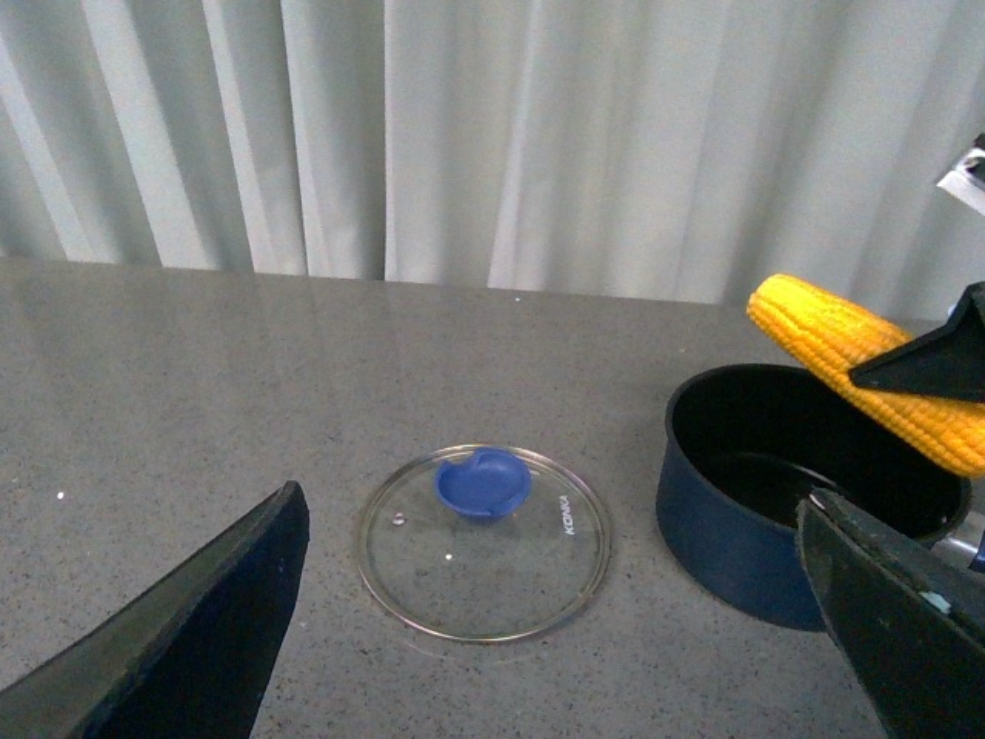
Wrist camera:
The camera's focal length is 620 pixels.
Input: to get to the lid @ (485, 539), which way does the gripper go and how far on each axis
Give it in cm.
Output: I can touch the lid @ (485, 539) with my fingertips by moving 1.3 centimeters to the left, 23.1 centimeters down and 22.6 centimeters forward.
